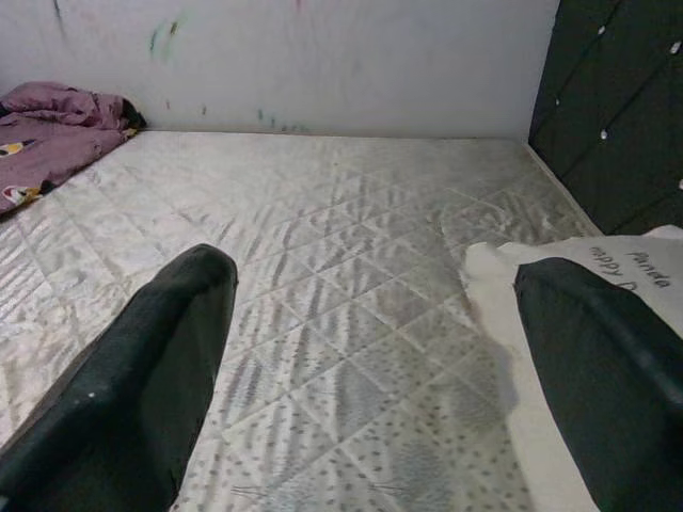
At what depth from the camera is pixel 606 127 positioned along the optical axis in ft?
2.898

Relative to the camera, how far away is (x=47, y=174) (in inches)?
42.61

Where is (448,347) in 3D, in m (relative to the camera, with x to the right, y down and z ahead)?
(0.157, 0.141, 0.637)

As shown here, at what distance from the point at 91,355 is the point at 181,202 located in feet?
3.327

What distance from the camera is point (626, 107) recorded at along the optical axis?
82.1cm

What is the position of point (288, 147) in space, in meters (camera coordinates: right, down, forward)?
(-0.156, -0.307, 1.288)

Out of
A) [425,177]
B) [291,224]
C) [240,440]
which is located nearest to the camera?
[240,440]

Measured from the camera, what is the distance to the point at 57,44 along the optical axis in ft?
4.372

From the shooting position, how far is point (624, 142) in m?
0.821

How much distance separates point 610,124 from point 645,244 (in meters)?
0.400

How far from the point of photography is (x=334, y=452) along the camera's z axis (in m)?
0.499

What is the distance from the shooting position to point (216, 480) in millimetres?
471

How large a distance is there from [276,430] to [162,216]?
1.994 ft

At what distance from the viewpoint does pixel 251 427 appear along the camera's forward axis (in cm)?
52.5

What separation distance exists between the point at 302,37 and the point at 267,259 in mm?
768

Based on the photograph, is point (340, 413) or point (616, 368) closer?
point (616, 368)

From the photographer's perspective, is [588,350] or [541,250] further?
[541,250]

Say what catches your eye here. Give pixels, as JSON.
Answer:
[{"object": "pillow", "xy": [598, 268]}]
